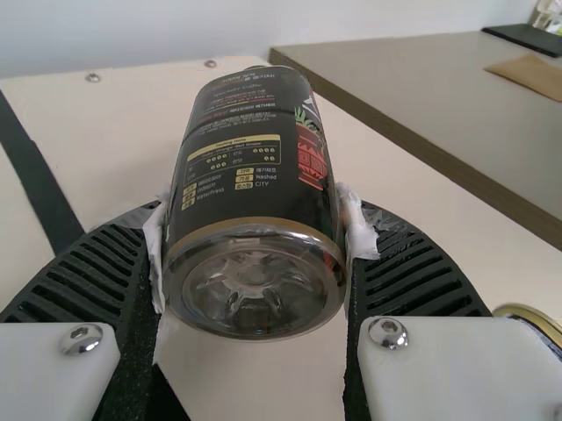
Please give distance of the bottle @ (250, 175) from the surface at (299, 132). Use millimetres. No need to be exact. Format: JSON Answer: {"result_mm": 28}
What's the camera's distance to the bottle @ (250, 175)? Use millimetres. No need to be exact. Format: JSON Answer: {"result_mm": 101}
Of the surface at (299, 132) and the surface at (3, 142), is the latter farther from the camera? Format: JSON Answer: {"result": true}
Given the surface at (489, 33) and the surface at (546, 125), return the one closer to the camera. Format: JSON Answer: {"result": "surface at (546, 125)"}
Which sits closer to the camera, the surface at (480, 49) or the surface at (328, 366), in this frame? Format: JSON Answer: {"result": "surface at (328, 366)"}
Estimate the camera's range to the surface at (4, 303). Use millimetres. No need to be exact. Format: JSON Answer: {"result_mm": 168}
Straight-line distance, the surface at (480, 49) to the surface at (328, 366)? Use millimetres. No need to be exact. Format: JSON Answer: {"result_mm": 856}
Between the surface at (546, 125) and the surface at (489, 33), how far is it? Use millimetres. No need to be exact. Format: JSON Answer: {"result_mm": 575}
